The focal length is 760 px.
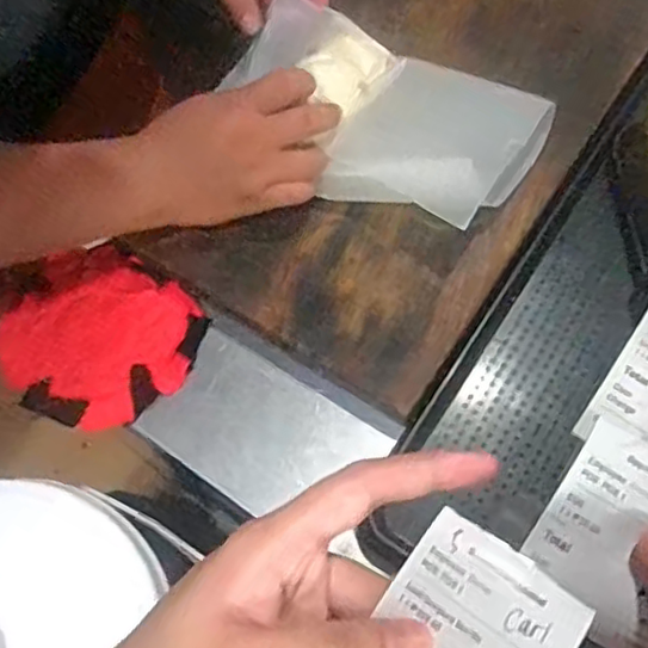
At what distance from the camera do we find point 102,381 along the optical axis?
0.649m

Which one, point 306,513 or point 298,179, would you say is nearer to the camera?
point 306,513

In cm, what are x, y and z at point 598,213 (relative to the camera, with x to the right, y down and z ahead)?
(25.2, -10.2, 68.3)

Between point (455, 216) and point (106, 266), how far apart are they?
12.16 inches

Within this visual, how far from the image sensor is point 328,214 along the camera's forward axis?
66.6cm

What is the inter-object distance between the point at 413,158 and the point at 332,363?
0.183 meters

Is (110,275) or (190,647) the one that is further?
(110,275)

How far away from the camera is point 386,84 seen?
67.3cm

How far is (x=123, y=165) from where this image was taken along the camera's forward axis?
59.2 cm

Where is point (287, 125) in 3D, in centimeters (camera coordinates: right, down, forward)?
(-2.9, -15.7, 60.4)

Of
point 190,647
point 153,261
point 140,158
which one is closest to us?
point 190,647

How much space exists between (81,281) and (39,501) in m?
0.190

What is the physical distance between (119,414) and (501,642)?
0.473 meters

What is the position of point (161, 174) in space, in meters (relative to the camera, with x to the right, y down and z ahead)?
(-0.124, -0.114, 0.590)

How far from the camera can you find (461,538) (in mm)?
243

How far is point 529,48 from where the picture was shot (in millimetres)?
728

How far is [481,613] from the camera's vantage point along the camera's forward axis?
0.766 ft

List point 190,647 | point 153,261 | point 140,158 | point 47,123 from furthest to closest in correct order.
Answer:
point 47,123
point 153,261
point 140,158
point 190,647

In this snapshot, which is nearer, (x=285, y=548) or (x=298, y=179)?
(x=285, y=548)

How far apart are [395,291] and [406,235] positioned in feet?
0.179

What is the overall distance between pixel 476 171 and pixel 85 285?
35.2cm

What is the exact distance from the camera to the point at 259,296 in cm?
64.5

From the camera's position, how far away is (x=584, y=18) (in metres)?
0.729
